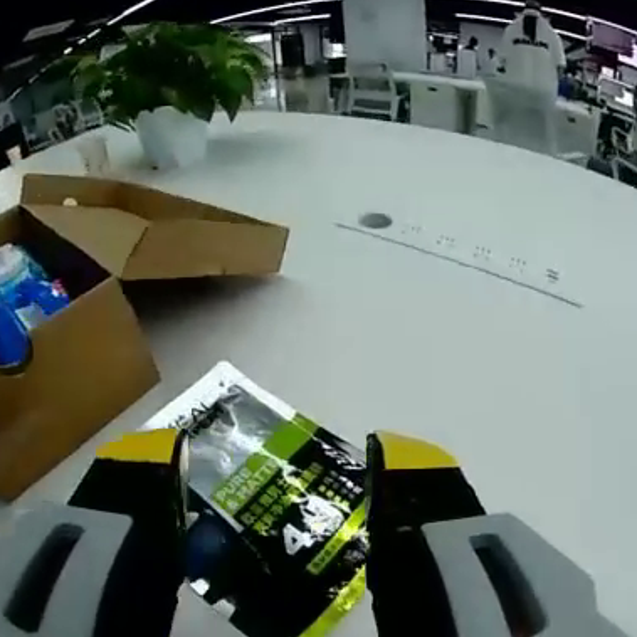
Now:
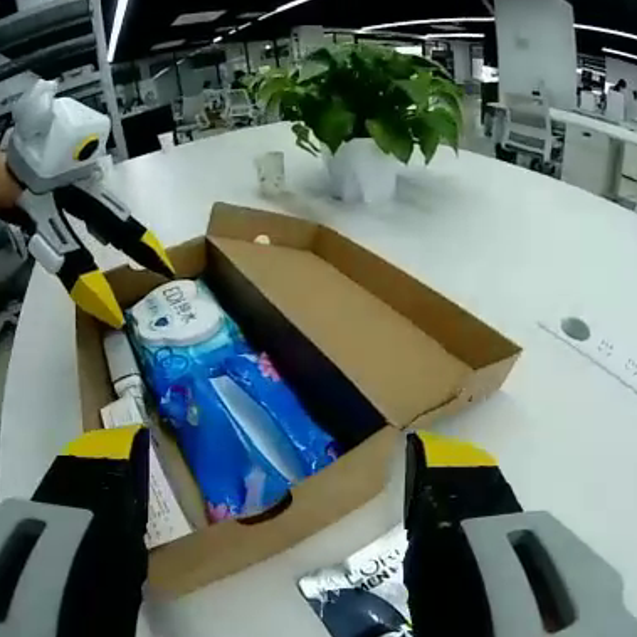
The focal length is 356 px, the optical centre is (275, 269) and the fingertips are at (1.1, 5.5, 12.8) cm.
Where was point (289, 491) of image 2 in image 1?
[29, 334]
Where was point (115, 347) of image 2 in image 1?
out of view
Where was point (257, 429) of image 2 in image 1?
[35, 321]
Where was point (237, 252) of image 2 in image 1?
[44, 212]
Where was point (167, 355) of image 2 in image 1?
out of view
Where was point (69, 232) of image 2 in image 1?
out of view
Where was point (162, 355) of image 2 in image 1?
out of view
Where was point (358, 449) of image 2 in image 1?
[83, 294]
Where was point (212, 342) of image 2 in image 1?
[17, 279]
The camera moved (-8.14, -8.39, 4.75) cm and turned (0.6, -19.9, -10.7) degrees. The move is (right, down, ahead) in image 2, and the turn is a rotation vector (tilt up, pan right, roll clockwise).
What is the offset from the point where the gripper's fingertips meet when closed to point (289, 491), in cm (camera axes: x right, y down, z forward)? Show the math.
Match in image 1: (29, 334)
Lens distortion: too large to triangulate
Estimated depth: about 13.9 cm
Right of the camera: about 0.6 cm
Down from the camera: about 10.1 cm
Offset = (right, down, depth) - fingertips = (0.6, 10.1, 13.9) - (1.1, 5.5, 12.8) = (-0.5, 4.6, 1.1) cm
Would the fingertips close on that exact spot? no
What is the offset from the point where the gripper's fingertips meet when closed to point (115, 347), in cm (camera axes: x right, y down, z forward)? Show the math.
Match in image 1: out of view, so can't triangulate
Estimated depth: about 32.4 cm
Right of the camera: about -16.1 cm
Down from the camera: about 7.8 cm
Offset = (right, down, depth) - fingertips = (-16.1, 7.8, 32.4) - (1.1, 5.5, 12.8) = (-17.2, 2.3, 19.6) cm
Would the fingertips close on that exact spot? no
